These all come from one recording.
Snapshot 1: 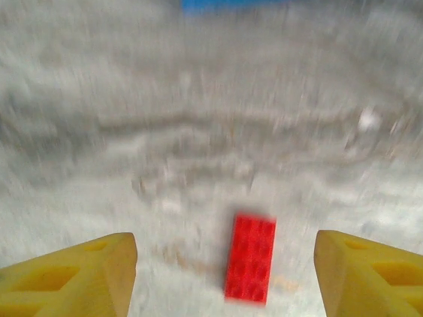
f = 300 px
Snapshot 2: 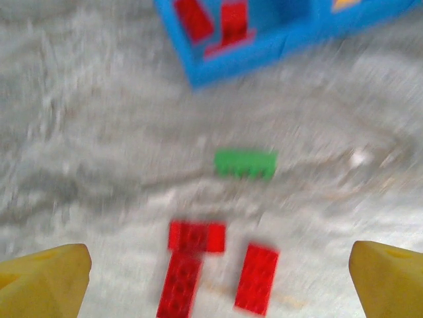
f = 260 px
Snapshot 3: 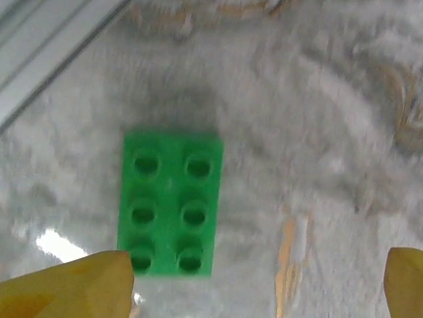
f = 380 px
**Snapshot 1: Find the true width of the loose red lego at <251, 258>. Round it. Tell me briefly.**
The real width of the loose red lego at <251, 258> is roughly 3 centimeters.

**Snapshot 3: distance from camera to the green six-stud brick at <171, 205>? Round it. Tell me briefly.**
The range from the camera to the green six-stud brick at <171, 205> is 12 centimeters.

